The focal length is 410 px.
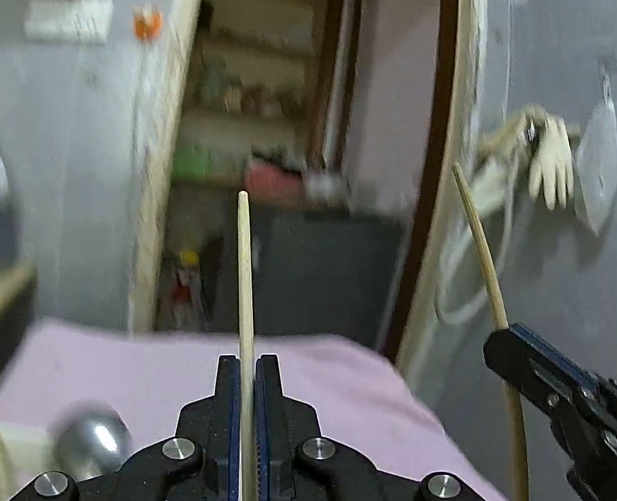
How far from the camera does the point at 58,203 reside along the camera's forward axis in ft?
2.227

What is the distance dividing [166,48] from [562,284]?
964mm

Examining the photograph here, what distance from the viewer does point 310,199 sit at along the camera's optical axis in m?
1.514

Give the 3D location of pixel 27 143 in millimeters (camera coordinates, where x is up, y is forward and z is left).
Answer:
(214, 627, 526)

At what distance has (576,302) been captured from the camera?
74.6cm

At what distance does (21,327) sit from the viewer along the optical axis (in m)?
0.690

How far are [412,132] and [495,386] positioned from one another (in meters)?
0.939

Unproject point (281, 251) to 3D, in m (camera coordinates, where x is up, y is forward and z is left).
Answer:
(-0.002, 1.250, 0.081)

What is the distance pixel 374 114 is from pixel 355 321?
91.5 cm

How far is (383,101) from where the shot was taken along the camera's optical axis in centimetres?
166.9

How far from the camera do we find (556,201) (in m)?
0.818

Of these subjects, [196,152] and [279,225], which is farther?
[196,152]

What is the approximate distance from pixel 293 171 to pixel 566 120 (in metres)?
1.382

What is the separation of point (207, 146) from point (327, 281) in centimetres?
110.3

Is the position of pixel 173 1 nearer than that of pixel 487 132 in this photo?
Yes

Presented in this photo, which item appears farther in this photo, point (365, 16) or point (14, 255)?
point (365, 16)

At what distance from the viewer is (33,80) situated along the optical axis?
603mm

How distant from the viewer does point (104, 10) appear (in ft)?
2.030

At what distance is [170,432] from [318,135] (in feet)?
6.306

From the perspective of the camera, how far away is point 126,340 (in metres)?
0.480

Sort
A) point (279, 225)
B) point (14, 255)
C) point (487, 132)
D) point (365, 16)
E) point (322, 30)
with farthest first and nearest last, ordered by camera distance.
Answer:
point (322, 30) → point (365, 16) → point (279, 225) → point (487, 132) → point (14, 255)

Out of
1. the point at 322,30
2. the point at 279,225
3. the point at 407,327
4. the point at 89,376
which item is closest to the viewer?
the point at 89,376

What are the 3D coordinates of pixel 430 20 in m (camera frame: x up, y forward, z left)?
(0.861, 1.326, -0.495)
